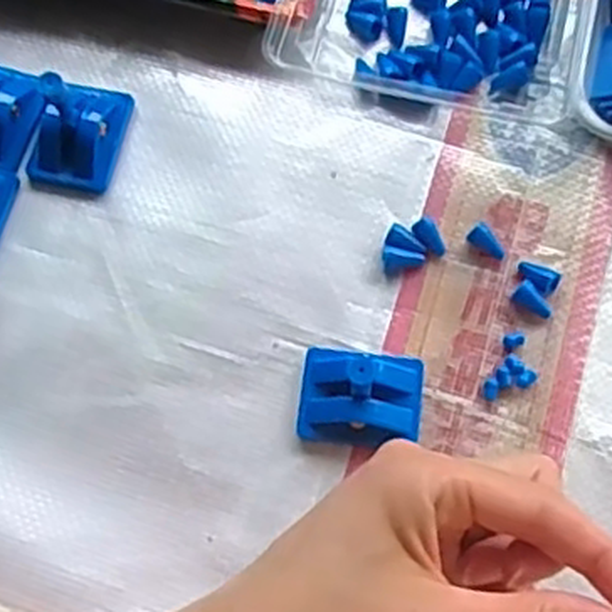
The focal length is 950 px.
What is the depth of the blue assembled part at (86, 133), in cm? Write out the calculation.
Endpoints: (89, 85), (68, 189)
True size ≈ 4.2 cm
Size in the image = √((89 - 68)² + (189 - 85)²) = 106 px
Distance = focal length · true size / size in the image = 950 · 4.2 / 106 = 37.6 cm
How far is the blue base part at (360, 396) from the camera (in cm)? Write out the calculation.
Endpoints: (298, 396), (422, 396)
True size ≈ 4.5 cm
Size in the image = 422 - 298 = 124 px
Distance = focal length · true size / size in the image = 950 · 4.5 / 124 = 34.5 cm
